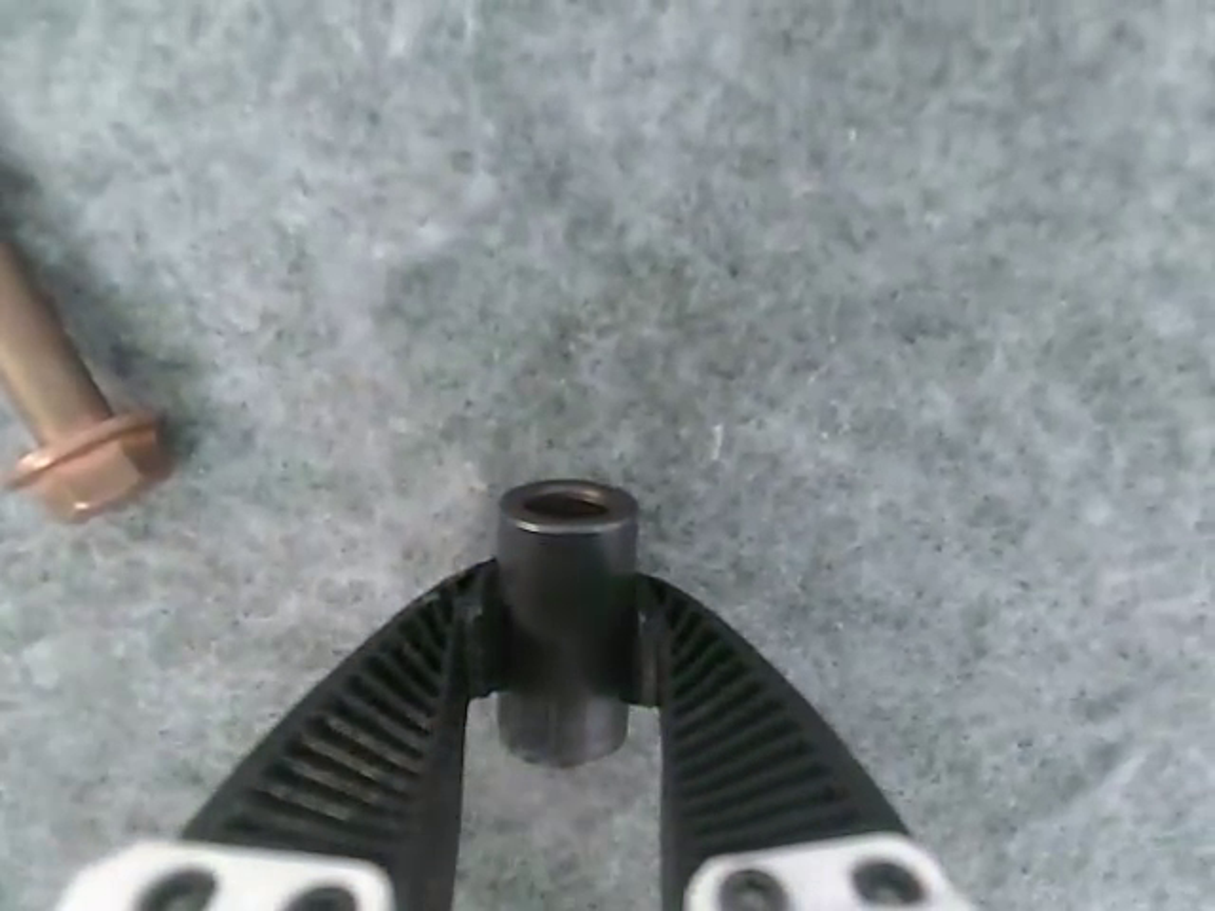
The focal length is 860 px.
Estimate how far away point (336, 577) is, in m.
0.13
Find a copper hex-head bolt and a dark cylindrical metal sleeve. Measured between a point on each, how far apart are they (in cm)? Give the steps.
Copper hex-head bolt: at (99, 456), depth ≈ 11.0 cm
Dark cylindrical metal sleeve: at (566, 532), depth ≈ 10.5 cm
Difference across the image ≈ 6.0 cm
Depth difference = 11.0 - 10.5 = 0.5 cm
Distance = sqrt(difference across the image^2 + depth difference^2) = sqrt(6.0^2 + 0.5^2) = 6.0 cm
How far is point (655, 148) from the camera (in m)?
0.11
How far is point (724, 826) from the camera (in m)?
0.08
